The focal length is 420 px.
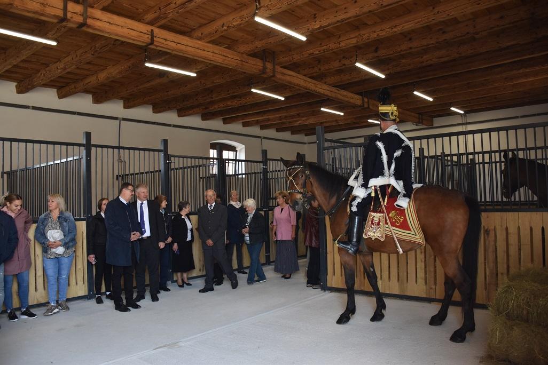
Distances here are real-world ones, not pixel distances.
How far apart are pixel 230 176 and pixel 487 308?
14.8 feet

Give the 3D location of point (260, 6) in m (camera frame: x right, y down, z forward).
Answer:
(-0.16, -2.21, 5.32)

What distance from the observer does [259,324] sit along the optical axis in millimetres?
3844

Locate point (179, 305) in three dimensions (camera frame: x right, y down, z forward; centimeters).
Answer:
(-104, 136, 471)

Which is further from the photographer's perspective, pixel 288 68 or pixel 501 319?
pixel 288 68

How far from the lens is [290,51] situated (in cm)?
724

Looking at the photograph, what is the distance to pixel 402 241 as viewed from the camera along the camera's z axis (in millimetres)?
3600

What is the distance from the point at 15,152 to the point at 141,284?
495 centimetres

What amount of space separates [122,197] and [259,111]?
7.22 meters

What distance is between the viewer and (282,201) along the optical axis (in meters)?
6.20

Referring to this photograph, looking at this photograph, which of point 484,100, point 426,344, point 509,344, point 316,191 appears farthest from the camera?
point 484,100

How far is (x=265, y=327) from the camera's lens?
12.3 feet

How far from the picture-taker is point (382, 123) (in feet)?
12.3

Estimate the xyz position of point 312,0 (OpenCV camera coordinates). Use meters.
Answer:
(0.50, -2.34, 5.44)

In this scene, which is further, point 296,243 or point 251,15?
point 296,243

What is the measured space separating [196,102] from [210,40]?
3600 mm

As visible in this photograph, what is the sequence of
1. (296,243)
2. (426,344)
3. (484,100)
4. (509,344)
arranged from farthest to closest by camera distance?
(484,100) → (296,243) → (426,344) → (509,344)

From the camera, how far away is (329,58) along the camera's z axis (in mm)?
7809

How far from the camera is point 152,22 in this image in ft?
18.9

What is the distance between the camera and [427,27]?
646 centimetres

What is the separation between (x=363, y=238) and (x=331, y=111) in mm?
7414

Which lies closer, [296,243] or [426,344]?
[426,344]

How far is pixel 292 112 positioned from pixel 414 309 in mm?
7624
